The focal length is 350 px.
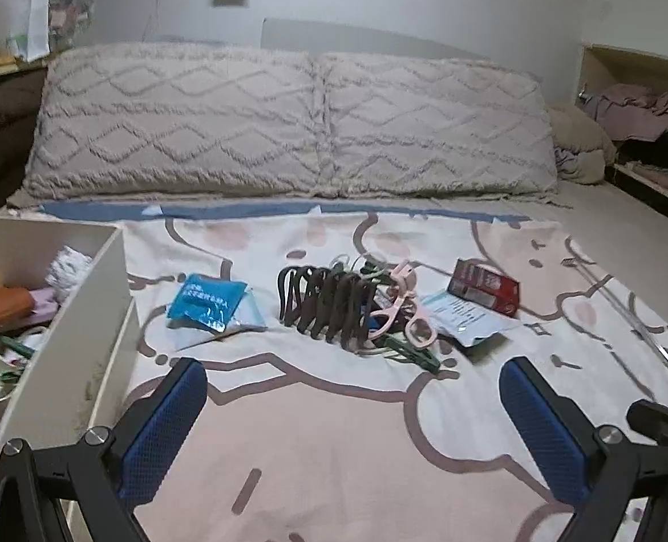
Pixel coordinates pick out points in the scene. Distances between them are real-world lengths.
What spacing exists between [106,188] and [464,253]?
62.7 cm

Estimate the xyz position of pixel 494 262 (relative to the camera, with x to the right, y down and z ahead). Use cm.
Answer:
(23.1, -1.1, 47.0)

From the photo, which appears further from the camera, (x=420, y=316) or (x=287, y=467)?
(x=420, y=316)

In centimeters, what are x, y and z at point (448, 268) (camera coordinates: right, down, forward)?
(15.0, -0.3, 44.3)

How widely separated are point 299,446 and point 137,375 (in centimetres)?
15.3

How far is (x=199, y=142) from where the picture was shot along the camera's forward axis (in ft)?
1.952

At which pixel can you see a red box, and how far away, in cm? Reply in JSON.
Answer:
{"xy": [485, 286], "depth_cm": 37.9}

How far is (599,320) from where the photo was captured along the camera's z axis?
0.365 m

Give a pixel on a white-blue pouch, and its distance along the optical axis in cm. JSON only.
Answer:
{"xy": [465, 320], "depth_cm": 32.6}

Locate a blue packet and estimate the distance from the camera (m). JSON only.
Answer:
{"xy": [206, 301], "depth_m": 0.317}

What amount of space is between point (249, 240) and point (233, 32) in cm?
92.2

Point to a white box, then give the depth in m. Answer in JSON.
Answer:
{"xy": [86, 326], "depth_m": 0.181}

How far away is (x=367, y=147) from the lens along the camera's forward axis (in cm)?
71.8

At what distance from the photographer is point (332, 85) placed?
735 millimetres

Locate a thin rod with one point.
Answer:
(656, 349)

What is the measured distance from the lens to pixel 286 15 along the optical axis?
929 mm

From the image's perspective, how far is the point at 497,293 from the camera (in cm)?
37.0

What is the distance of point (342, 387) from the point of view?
27.2 cm

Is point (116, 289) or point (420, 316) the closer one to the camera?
point (116, 289)

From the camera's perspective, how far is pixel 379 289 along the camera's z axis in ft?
1.261

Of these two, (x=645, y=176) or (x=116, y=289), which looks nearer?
(x=116, y=289)

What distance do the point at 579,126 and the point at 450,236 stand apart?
1.020m
